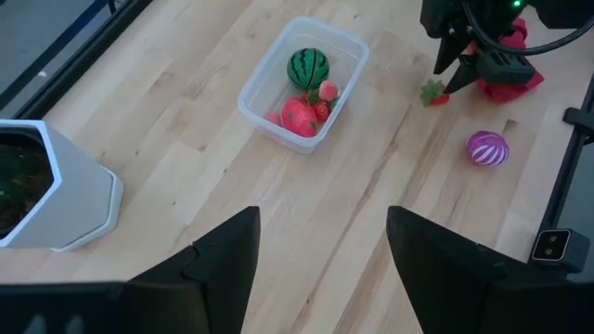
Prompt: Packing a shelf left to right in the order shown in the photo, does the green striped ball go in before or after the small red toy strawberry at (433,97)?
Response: before

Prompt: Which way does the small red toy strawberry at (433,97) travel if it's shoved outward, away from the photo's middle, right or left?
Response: right

